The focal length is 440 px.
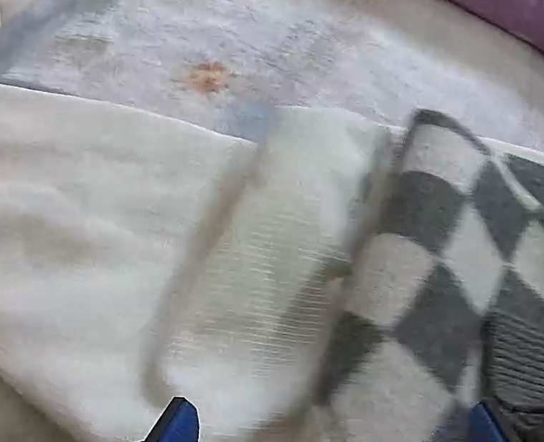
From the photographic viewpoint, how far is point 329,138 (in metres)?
0.247

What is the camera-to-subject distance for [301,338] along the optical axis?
188 mm

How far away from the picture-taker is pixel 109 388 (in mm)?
176

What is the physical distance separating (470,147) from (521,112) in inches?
5.63

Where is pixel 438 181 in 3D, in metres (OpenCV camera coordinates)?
(0.087, -0.023, 0.220)

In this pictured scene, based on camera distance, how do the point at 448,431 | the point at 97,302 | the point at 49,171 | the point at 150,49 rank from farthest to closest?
the point at 150,49, the point at 49,171, the point at 97,302, the point at 448,431

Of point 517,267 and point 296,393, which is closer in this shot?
point 296,393

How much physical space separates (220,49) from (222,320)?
22.4cm

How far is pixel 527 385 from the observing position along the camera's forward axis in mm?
173

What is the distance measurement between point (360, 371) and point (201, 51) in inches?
10.45

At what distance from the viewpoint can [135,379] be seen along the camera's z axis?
0.589 ft

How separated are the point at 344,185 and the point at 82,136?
171 mm

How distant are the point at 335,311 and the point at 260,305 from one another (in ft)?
0.112

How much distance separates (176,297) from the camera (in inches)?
8.21

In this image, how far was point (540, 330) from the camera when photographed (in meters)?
0.191

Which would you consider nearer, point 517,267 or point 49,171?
point 517,267

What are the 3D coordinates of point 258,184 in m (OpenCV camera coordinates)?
(-0.007, -0.019, 0.227)

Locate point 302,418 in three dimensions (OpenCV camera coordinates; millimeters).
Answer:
(11, 81, 167)

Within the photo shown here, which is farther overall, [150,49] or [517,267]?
[150,49]

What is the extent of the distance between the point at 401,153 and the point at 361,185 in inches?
1.28

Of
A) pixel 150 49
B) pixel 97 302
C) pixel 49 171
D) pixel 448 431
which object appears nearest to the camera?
pixel 448 431

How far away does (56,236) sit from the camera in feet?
0.738

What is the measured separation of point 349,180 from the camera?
235 mm
